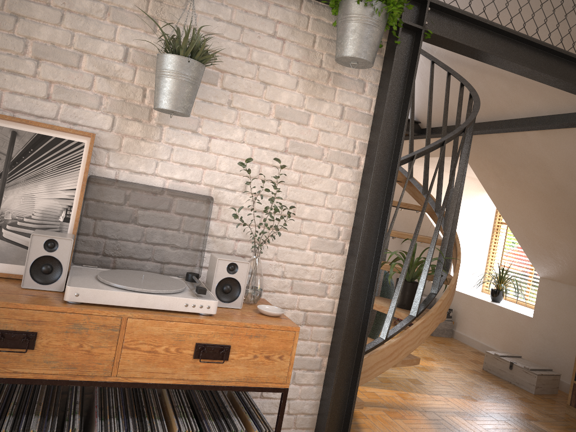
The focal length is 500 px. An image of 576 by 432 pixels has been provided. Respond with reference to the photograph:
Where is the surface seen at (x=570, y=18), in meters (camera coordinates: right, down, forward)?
(1.81, -1.13, 3.20)

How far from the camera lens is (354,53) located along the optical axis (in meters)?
2.11

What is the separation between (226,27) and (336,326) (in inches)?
58.0

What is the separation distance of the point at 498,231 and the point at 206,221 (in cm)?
594

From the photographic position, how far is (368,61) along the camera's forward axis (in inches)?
83.9

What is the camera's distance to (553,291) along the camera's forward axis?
5.45 m

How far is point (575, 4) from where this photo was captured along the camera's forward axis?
2849 millimetres

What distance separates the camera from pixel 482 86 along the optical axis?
4.23m

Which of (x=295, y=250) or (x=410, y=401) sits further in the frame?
(x=410, y=401)

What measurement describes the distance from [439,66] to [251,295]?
326cm

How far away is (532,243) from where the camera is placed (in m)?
5.28

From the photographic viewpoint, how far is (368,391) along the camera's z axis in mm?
4083

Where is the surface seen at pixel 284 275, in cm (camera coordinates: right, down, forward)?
(-1, 38, 232)

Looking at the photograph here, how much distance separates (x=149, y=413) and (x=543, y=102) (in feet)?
11.6

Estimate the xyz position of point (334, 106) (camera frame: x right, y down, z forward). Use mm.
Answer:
(223, -419, 2365)

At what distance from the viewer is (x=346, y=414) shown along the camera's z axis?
7.94ft

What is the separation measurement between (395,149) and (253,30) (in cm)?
88

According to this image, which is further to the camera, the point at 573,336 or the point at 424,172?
the point at 573,336

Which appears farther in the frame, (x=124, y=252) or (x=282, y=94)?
(x=282, y=94)

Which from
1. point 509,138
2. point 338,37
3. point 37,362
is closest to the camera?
point 37,362

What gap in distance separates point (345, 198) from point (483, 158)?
3030 mm

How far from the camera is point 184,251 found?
2.12 m

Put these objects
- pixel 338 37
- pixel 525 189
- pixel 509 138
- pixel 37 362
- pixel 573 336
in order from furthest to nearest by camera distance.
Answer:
pixel 573 336
pixel 525 189
pixel 509 138
pixel 338 37
pixel 37 362
